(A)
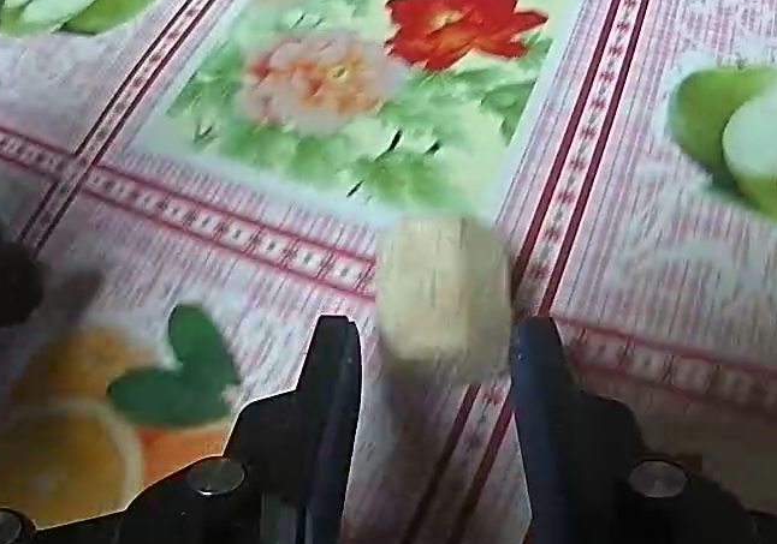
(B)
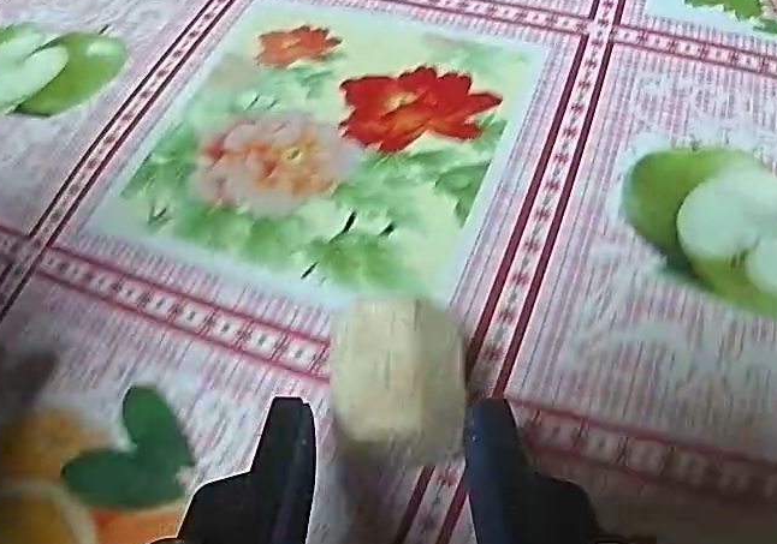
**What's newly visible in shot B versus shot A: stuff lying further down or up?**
up

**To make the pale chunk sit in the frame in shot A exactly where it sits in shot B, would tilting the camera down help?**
no

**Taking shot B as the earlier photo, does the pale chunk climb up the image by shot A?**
yes

